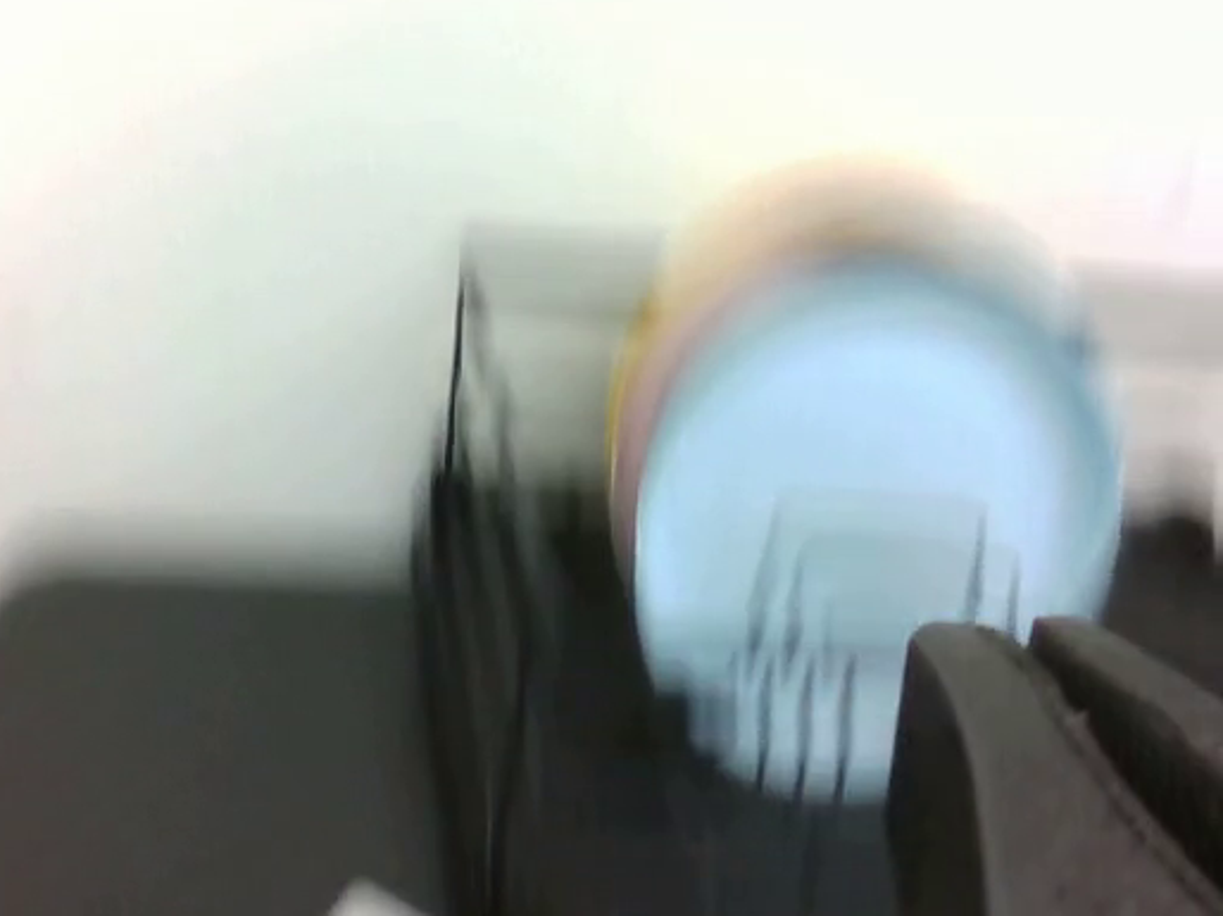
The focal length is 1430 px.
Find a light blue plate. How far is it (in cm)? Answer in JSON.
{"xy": [881, 458], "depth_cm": 55.5}
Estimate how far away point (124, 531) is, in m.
0.72
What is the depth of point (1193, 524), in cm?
77.9
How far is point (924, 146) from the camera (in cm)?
66.9
